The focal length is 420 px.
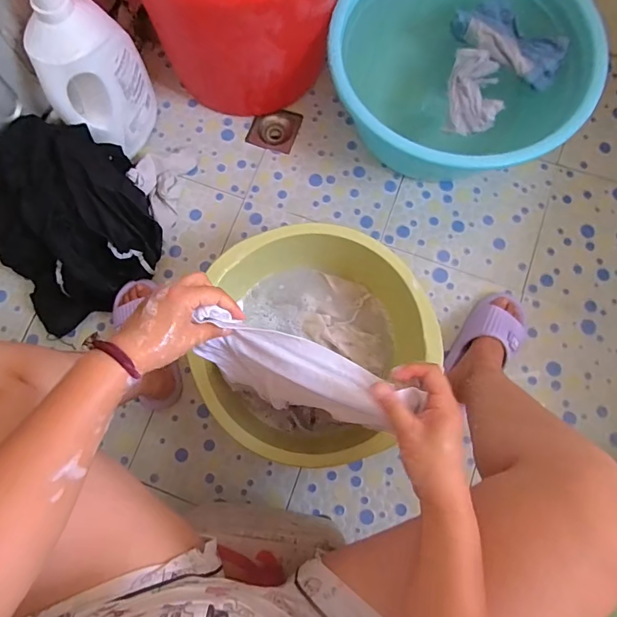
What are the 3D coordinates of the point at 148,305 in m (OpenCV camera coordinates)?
(-0.146, -0.003, 0.375)

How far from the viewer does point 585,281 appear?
2.886ft

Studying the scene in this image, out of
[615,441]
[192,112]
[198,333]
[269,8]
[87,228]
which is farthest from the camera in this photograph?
[192,112]

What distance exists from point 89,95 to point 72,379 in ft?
2.00

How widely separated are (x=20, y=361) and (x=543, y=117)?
896 millimetres

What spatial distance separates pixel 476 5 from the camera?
31.35 inches

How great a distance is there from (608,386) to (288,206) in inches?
27.95

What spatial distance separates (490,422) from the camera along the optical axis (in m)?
0.55

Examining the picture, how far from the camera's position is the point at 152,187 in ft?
2.80

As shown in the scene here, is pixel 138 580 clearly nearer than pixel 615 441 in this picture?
Yes

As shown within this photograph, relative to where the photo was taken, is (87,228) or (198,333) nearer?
(198,333)

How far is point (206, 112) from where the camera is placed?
3.057 feet

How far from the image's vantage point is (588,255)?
0.89 metres

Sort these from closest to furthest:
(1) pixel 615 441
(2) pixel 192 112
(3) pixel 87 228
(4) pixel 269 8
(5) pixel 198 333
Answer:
1. (5) pixel 198 333
2. (4) pixel 269 8
3. (3) pixel 87 228
4. (1) pixel 615 441
5. (2) pixel 192 112

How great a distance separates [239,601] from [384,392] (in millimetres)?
245

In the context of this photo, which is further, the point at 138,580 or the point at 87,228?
the point at 87,228

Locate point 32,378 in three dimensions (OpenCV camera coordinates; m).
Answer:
(-0.302, 0.076, 0.443)

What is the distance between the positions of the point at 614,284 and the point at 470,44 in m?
0.54

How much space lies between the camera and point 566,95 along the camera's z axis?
76.3 cm

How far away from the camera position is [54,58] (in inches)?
25.73

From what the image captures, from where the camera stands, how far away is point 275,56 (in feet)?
2.47

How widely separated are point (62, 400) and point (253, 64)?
0.67 metres

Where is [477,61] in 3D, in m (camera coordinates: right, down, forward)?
(0.299, -0.443, 0.784)
